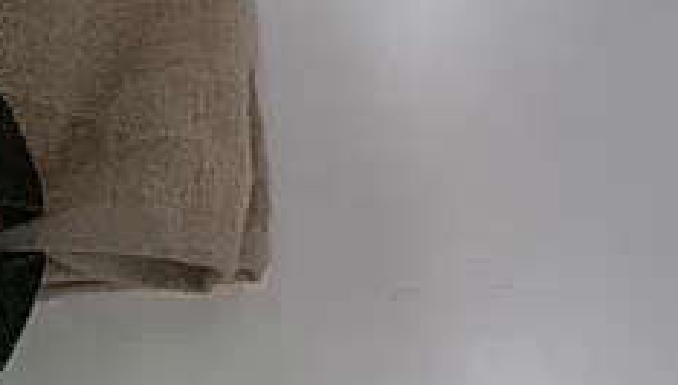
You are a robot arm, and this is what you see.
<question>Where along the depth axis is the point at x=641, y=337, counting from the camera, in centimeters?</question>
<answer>31.7 centimeters</answer>
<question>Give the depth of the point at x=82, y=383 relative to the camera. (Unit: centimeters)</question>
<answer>20.5 centimeters</answer>
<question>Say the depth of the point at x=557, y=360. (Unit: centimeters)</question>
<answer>29.2 centimeters</answer>
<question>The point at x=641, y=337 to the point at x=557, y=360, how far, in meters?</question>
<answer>0.053 meters</answer>
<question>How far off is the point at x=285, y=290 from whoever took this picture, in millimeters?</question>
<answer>247 millimeters</answer>
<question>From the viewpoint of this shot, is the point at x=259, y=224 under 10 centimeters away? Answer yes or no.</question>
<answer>no</answer>
